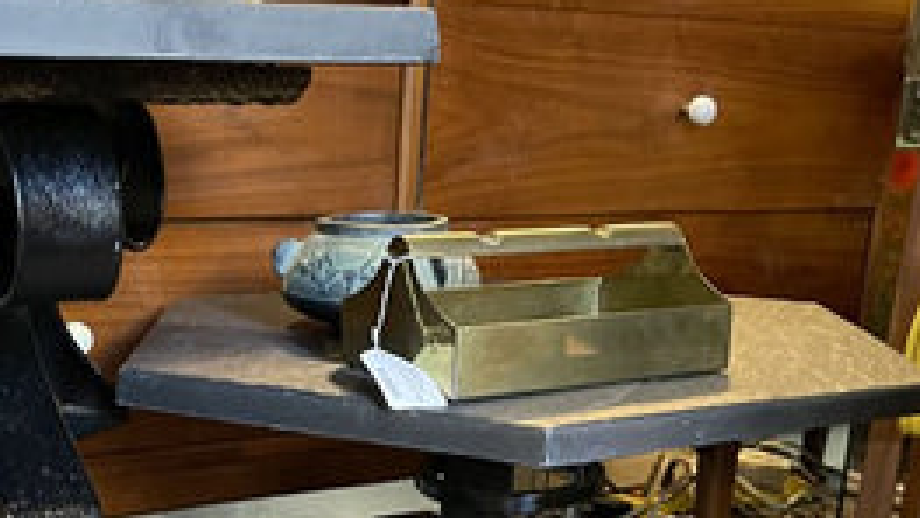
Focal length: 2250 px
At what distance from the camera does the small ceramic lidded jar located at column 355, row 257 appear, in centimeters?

157.8

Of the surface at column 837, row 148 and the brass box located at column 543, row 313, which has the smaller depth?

brass box located at column 543, row 313

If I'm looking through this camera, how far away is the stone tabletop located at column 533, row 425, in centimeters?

140.0

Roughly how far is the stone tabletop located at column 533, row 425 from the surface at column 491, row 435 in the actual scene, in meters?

0.030

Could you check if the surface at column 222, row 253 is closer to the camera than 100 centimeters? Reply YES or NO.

NO

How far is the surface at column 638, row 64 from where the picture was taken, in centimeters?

205.9

